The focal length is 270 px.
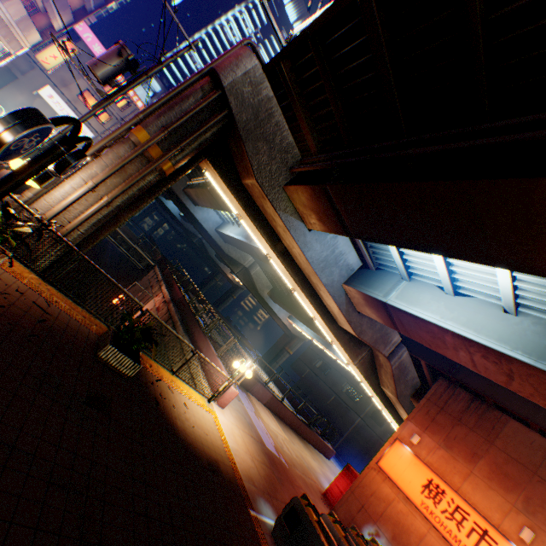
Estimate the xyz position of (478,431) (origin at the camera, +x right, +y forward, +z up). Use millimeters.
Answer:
(9365, 12461, -7223)

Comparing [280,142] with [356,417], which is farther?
[356,417]

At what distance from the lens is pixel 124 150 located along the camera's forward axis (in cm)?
826

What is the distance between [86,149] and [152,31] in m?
73.4

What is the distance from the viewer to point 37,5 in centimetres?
2167

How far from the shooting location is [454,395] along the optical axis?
549 inches

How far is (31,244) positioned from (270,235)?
317 inches

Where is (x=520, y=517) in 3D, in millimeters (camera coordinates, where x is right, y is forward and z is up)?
(9163, 10094, -9037)

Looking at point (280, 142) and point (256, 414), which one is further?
point (256, 414)

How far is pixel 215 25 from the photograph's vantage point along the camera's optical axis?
60562 millimetres

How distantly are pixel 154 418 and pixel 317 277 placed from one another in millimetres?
8106

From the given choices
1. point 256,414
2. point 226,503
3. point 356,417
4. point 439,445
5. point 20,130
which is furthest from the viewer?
point 356,417

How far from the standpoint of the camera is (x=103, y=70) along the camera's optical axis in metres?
10.4

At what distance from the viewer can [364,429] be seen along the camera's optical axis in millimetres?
39531

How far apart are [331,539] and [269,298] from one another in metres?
31.1

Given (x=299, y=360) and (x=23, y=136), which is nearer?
(x=23, y=136)

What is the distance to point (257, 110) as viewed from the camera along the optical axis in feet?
29.8

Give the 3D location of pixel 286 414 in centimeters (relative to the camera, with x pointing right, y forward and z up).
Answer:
(102, 2109, -1091)

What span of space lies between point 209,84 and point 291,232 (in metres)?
5.65

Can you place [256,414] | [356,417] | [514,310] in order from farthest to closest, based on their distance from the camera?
1. [356,417]
2. [256,414]
3. [514,310]

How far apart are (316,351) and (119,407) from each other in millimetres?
49758

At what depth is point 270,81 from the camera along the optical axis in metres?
9.67

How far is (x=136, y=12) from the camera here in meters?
54.0
